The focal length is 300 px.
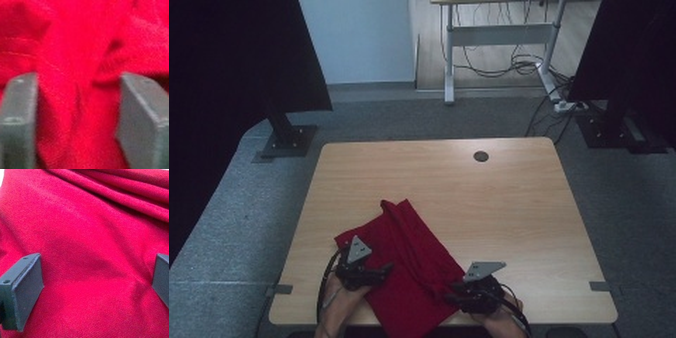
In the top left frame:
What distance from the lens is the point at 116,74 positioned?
0.113m

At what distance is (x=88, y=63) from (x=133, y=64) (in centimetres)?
1.6

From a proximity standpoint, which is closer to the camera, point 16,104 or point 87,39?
point 16,104

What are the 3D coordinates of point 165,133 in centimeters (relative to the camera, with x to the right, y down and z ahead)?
(1.8, 1.1, 7.3)

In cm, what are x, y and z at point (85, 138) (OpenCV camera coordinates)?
(0.0, 1.8, 10.3)

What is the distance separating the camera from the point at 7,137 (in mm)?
71

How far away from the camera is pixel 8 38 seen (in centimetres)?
11.4

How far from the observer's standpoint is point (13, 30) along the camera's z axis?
0.113 m

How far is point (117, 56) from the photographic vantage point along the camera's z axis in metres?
0.117

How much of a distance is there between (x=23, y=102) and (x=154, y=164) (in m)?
0.037

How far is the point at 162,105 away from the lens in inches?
3.19

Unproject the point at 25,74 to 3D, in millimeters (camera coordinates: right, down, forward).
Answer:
(-20, -3, 102)

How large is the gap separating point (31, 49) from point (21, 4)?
18 millimetres

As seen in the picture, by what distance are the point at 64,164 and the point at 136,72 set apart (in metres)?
0.041

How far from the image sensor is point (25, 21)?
0.113 m

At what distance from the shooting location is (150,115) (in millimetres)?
77

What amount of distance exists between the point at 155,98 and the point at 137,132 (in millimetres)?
10

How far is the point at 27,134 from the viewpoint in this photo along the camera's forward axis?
0.235 feet

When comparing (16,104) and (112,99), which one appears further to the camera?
(112,99)

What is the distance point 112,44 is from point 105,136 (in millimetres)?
38
